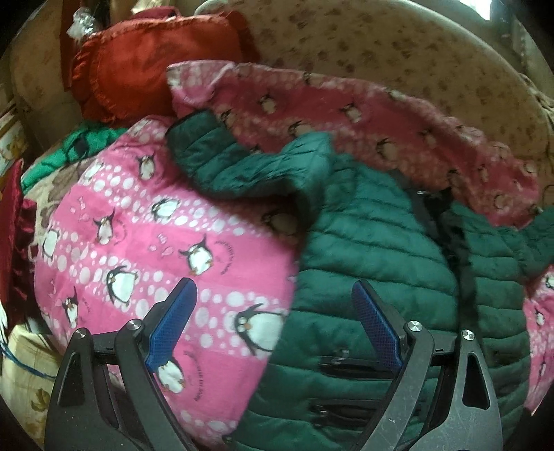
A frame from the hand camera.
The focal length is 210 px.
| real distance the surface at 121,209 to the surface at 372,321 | 14.4 inches |
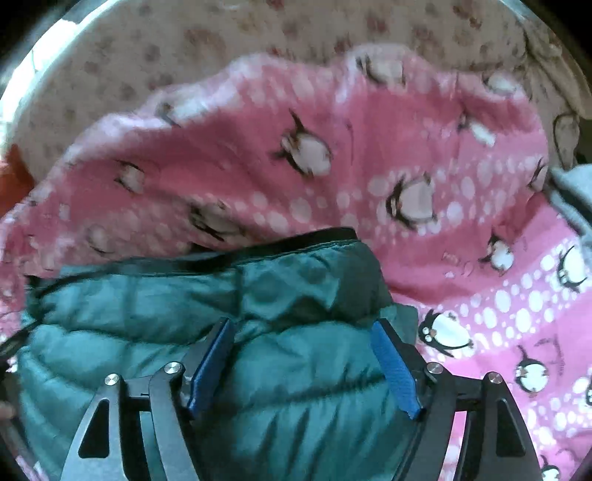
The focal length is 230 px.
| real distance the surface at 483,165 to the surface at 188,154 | 10.8 inches |
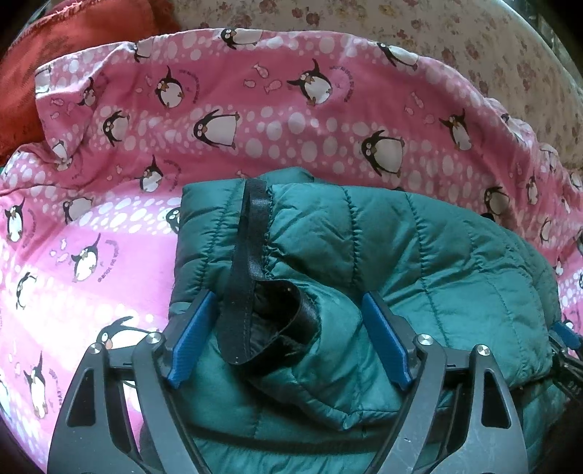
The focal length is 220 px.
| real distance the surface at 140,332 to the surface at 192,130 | 8.5 inches |
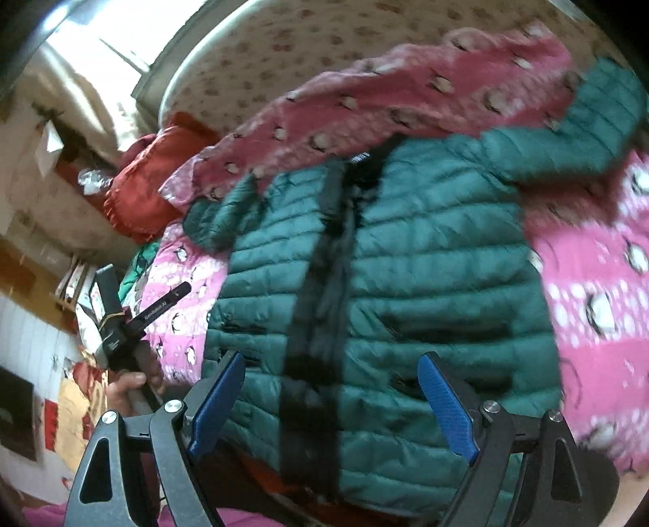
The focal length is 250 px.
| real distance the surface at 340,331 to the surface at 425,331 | 3.5 inches |
